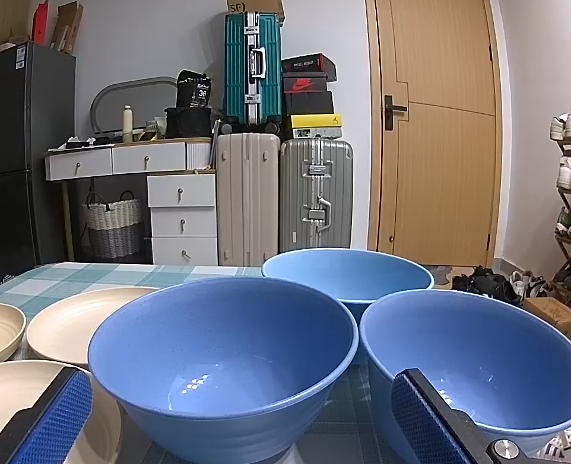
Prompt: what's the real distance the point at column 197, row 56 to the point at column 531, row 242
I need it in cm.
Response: About 265cm

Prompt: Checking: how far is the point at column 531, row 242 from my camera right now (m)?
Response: About 2.17m

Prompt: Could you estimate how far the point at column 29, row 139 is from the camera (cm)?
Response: About 183cm

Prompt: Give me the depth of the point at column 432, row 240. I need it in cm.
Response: About 255cm

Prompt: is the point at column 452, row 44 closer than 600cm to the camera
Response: Yes

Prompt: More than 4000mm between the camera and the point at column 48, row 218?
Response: No

